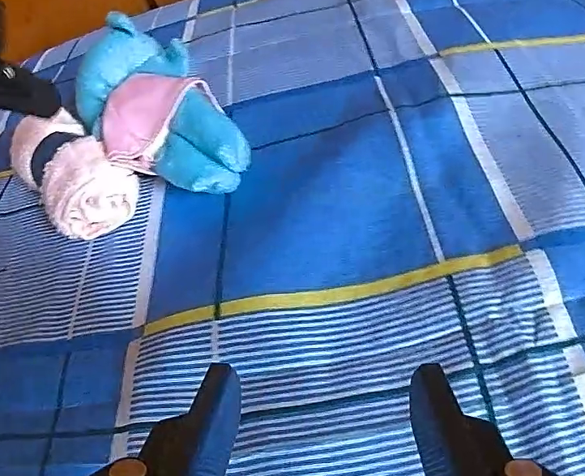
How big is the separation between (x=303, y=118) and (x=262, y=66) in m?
0.072

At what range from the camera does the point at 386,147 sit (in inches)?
9.79

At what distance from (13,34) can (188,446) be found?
0.572m

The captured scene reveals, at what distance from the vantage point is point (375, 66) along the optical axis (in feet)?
0.978

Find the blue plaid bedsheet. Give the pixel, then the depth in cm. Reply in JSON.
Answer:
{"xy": [497, 180], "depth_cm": 21.7}

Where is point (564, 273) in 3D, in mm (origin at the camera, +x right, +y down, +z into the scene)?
(107, 14, 176)

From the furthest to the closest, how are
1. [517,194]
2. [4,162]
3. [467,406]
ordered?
[4,162], [517,194], [467,406]

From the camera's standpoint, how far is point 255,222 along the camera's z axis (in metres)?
0.237

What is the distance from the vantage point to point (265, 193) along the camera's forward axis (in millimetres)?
247

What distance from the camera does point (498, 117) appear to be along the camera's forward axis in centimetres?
24.5

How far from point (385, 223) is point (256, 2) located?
280 millimetres

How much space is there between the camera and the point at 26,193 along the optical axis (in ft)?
0.983

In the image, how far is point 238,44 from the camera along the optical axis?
356 millimetres

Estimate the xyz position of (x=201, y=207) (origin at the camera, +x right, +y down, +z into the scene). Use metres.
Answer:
(-0.047, -0.015, 0.252)

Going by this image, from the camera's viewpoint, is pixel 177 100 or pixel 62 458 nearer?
pixel 62 458

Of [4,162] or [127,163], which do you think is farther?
[4,162]

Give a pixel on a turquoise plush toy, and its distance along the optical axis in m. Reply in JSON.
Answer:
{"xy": [181, 119], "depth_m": 0.245}

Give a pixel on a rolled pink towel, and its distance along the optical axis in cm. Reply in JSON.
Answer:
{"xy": [74, 176], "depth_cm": 23.9}

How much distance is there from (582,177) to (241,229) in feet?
0.541

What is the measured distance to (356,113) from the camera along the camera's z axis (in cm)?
27.1
